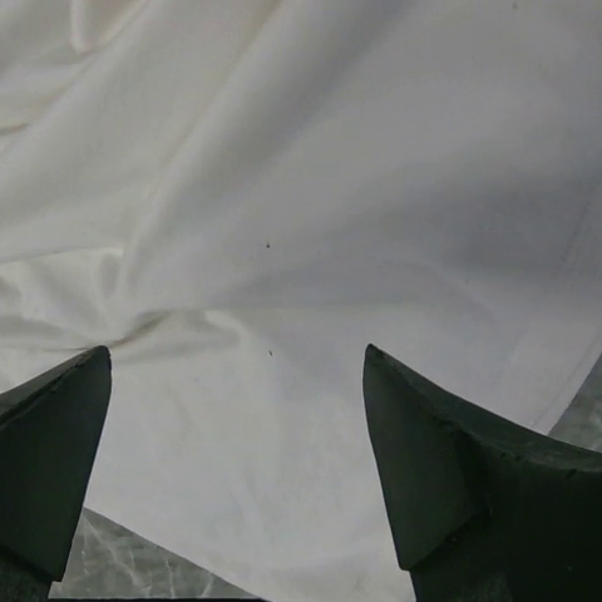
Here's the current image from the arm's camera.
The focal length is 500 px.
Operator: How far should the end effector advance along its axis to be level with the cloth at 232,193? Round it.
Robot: 0.07 metres ahead.
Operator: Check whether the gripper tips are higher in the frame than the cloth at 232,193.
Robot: No.
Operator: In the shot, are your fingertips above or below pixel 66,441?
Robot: In the shot, the fingertips are above pixel 66,441.
